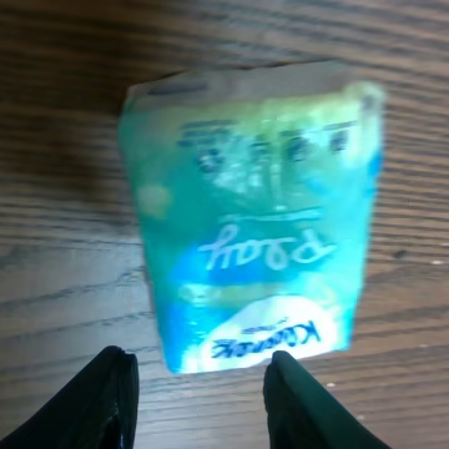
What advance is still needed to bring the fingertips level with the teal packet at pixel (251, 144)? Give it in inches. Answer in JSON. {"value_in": 0.2}
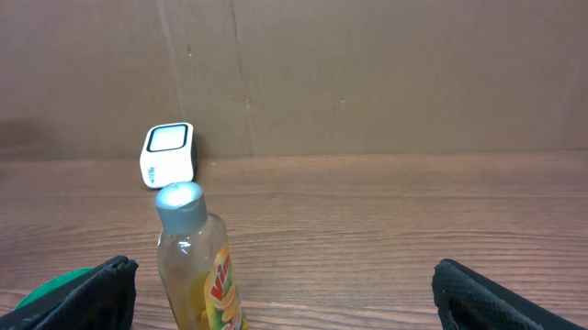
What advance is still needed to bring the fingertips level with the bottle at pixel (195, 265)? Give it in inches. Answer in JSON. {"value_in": 3.3}
